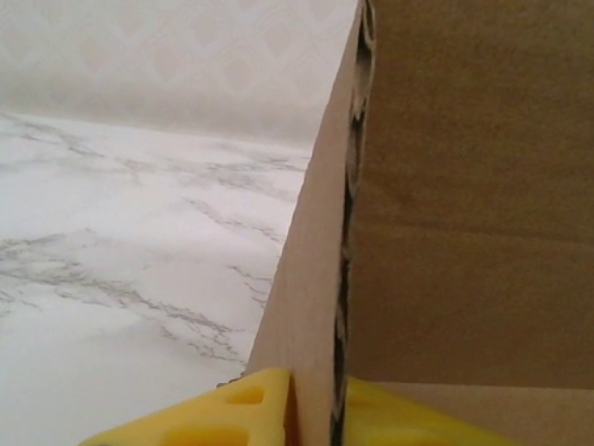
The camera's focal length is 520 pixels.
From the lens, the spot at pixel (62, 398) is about 22.1cm away.
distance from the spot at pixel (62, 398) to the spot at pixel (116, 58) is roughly 32.9cm
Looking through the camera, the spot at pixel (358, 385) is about 8.4cm away.
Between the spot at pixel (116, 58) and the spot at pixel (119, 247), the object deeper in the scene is the spot at pixel (116, 58).
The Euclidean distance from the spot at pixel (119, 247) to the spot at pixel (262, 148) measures 18.6cm.
